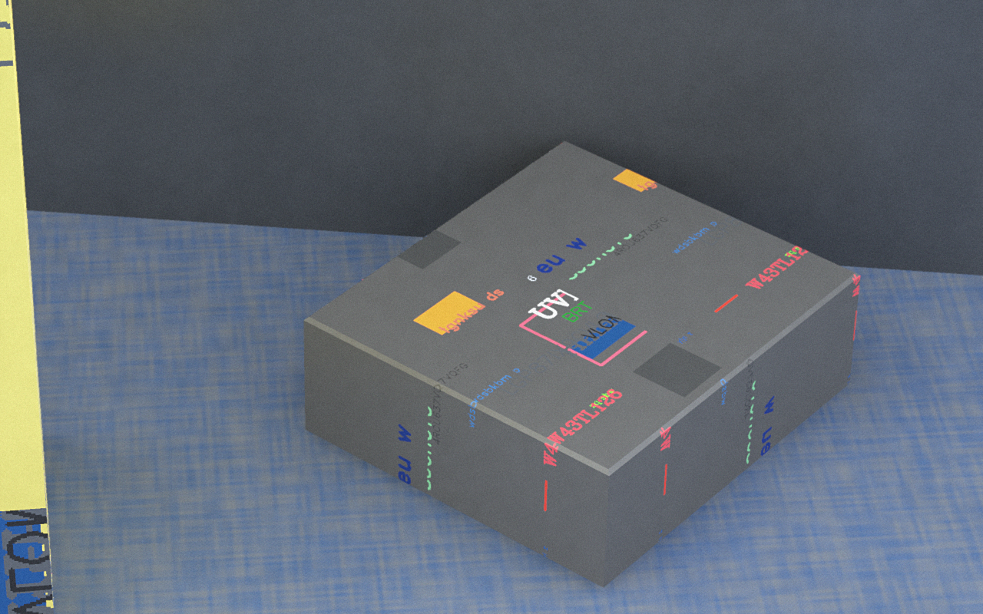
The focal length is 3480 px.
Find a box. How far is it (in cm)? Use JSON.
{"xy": [580, 358], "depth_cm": 69.0}
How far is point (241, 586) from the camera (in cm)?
67.8
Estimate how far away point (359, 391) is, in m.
0.699
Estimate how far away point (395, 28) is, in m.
0.743
